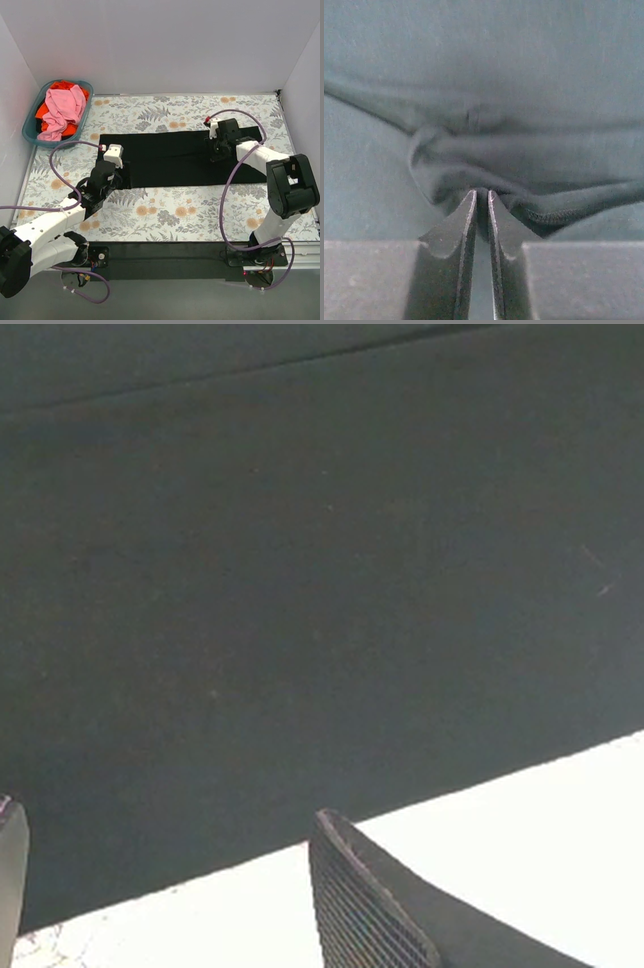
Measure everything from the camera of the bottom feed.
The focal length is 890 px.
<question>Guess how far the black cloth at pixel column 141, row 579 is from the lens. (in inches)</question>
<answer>around 9.5 in</answer>
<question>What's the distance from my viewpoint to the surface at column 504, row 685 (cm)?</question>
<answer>around 27.2 cm</answer>
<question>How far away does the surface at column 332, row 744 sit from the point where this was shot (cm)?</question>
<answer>around 24.9 cm</answer>
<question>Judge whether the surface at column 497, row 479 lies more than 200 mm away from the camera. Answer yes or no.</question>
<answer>yes</answer>
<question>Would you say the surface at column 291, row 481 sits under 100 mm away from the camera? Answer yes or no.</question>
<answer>no</answer>
